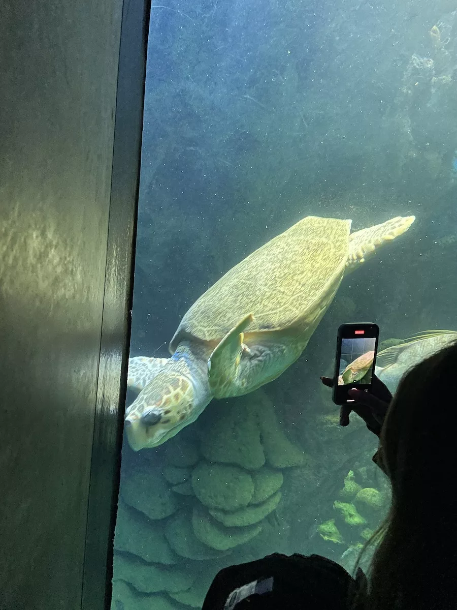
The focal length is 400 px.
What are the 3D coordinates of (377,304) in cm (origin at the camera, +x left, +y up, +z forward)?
(-167, 1, 449)

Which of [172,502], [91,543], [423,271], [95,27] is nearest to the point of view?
[95,27]

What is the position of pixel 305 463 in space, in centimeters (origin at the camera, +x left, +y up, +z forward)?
(-72, -149, 376)

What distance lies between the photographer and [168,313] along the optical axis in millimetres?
5164

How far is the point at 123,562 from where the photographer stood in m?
3.56

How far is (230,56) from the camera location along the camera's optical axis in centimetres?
613

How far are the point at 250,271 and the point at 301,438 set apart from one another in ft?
5.58

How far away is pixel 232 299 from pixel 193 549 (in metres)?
2.18

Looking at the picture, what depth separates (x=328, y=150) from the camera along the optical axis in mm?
5590

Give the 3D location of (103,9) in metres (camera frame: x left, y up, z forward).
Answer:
(0.12, 0.29, 0.40)

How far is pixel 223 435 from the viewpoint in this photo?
3.53 metres

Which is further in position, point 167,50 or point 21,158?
point 167,50

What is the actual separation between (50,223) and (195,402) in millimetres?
2965

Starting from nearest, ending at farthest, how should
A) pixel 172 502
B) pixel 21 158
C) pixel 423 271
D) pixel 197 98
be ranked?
pixel 21 158, pixel 172 502, pixel 423 271, pixel 197 98

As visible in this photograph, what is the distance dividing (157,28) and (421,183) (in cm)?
451

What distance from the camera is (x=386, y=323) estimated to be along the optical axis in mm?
4578

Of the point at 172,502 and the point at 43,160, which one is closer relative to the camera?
the point at 43,160

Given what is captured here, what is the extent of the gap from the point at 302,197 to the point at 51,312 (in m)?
5.41

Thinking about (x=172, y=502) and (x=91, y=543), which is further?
(x=172, y=502)

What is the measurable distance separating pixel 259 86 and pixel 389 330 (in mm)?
4082

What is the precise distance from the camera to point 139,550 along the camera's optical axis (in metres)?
3.52

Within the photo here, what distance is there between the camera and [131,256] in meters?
0.80

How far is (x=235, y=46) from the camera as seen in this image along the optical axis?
6227mm
